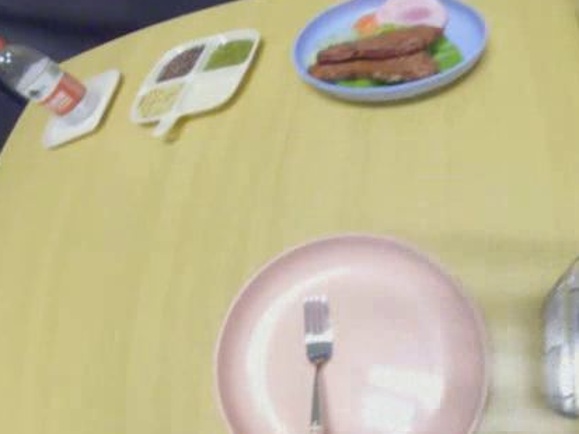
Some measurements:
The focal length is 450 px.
pixel (x=355, y=135)–the fork at (x=317, y=406) distance (mm) = 280
less depth (the plate at (x=411, y=364) vs pixel (x=89, y=227)) = plate at (x=411, y=364)
camera depth of the fork at (x=317, y=406) (mm) = 287
the table at (x=129, y=266) depth estimate (mm) = 436
